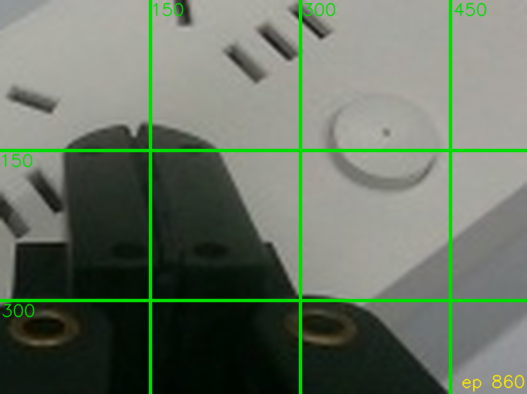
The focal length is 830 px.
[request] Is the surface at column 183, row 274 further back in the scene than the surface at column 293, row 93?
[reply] No.
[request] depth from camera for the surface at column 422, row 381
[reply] Approximately 2.9 inches.
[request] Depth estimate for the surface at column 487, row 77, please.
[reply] Approximately 5.1 inches.
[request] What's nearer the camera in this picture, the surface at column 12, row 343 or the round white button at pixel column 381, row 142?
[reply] The surface at column 12, row 343.
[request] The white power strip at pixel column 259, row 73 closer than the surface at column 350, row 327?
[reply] No.
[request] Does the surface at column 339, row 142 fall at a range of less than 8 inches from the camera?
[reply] Yes.
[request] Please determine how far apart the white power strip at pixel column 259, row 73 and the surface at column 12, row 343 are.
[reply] Approximately 2.6 inches.
